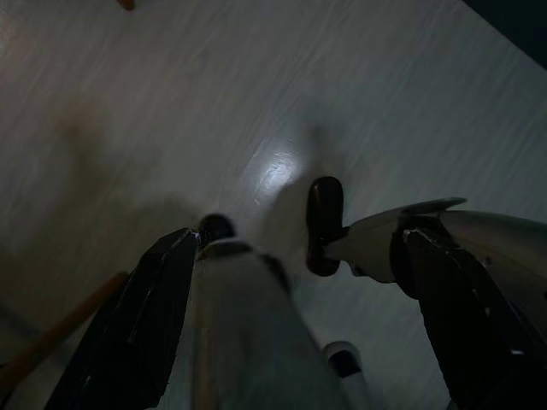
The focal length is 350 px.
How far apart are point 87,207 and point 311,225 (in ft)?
1.325

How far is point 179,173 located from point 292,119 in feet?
0.763

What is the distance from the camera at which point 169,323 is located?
86mm

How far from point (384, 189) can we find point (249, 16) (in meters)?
0.410

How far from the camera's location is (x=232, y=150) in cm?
64.0

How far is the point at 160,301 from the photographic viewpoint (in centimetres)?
7.9

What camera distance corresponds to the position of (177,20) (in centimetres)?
60.0

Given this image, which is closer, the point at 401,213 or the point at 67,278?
the point at 401,213

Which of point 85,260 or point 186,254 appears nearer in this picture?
point 186,254

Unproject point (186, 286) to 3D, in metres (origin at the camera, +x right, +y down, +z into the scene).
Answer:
(-0.026, 0.024, 0.103)

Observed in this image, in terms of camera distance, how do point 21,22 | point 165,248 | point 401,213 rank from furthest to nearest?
1. point 21,22
2. point 401,213
3. point 165,248

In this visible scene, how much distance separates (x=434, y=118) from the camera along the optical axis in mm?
700

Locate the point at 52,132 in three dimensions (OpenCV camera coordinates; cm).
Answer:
(-37.8, -12.2, 58.6)

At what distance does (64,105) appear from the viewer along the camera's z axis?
0.585 meters

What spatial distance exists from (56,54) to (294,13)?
1.355 ft

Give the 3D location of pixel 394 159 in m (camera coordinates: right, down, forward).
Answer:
(0.236, -0.091, 0.695)

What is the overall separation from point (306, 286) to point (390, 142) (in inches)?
13.03

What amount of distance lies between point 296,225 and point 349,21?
1.302 feet

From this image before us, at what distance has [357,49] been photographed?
0.659 meters

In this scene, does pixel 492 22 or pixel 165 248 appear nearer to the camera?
pixel 165 248

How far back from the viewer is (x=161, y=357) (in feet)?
0.265

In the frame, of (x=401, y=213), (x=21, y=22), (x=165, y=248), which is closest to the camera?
(x=165, y=248)

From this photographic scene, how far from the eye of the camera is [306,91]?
65.2 cm
